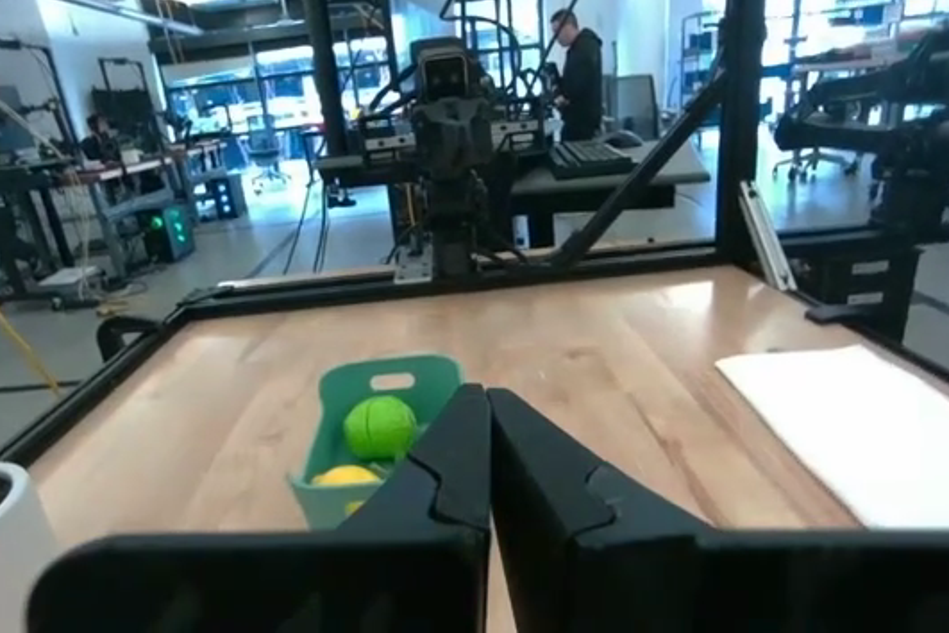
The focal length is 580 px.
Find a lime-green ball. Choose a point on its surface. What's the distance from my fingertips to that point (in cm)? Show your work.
Where the fingertips would meet: at (492, 418), depth ≈ 11.0 cm
Lime-green ball: at (381, 426), depth ≈ 39.0 cm
Ahead = object depth - fingertip depth = 39.0 - 11.0 = 28.0 cm
Right of the fingertips ≈ -4.9 cm
Down from the fingertips ≈ 5.5 cm
Straight-line distance = √(ahead² + right² + down²) = √(28.0² + (-4.9)² + 5.5²) = 29.0 cm
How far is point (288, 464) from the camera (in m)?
0.428
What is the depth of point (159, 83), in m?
4.600
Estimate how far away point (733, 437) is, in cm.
39.7
